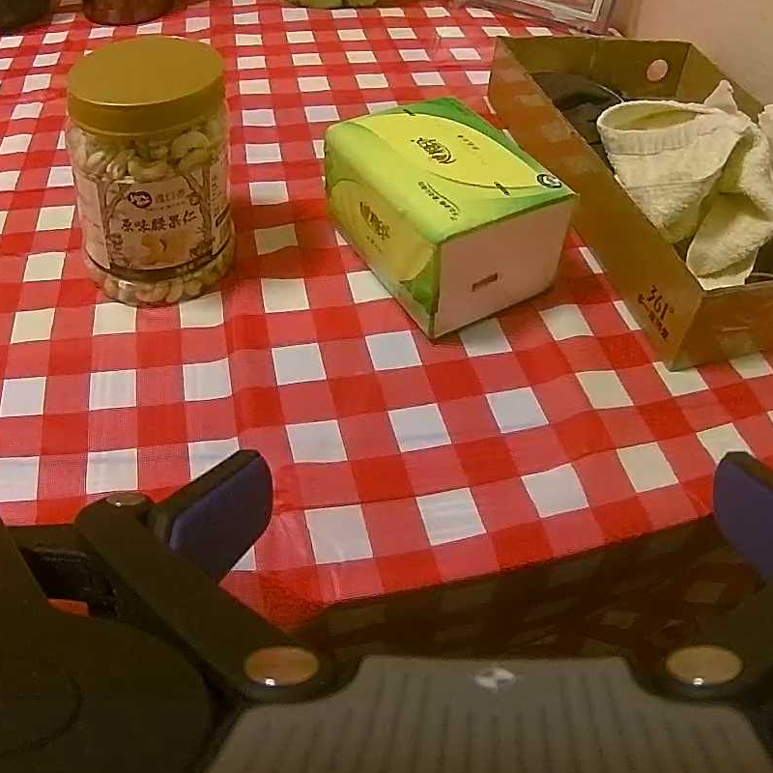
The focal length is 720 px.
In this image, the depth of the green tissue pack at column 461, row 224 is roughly 36.4 centimetres.
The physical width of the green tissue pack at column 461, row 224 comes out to 14.6 centimetres.
